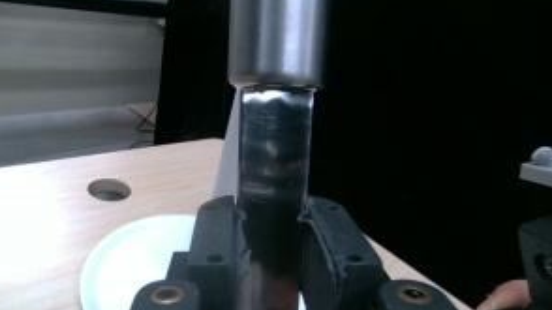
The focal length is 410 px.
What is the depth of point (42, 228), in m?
0.393
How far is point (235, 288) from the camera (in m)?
0.080
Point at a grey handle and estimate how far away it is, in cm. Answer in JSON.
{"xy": [278, 27], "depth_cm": 9.3}
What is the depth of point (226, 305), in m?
0.078
